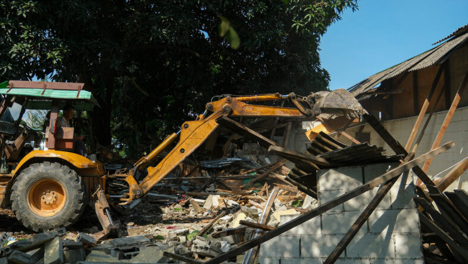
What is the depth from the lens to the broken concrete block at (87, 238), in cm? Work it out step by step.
Edge pixels: (77, 236), (96, 242)
Physical size parallel to the image plane ≈ 29.7 cm
Size in pixels = √((96 − 77)² + (242 − 236)²) = 20 px
Focal length ≈ 390 px
Depth = focal length × physical size ÷ size in pixels = 390 × 29.7 ÷ 20 = 579.1 cm
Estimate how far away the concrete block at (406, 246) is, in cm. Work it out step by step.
Edge pixels: (394, 245), (421, 245)
Physical size parallel to the image plane ≈ 26.2 cm
Size in pixels = 421 − 394 = 27 px
Depth = focal length × physical size ÷ size in pixels = 390 × 26.2 ÷ 27 = 378.4 cm
